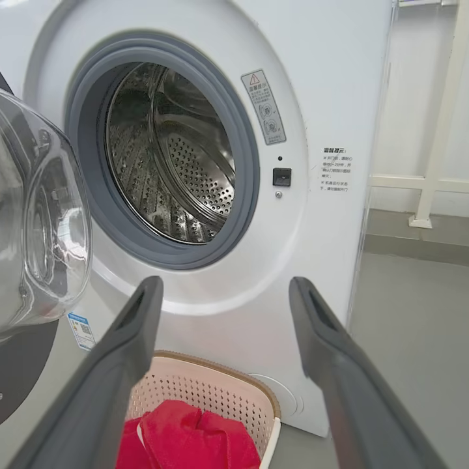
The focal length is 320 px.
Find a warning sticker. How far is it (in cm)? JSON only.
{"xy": [255, 82], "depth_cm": 34.7}
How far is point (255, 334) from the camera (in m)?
0.472
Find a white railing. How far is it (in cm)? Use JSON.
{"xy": [428, 183], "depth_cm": 94.6}
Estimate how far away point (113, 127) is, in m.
0.559
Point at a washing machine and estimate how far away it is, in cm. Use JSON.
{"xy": [165, 160], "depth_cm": 77.0}
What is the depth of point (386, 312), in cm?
78.7
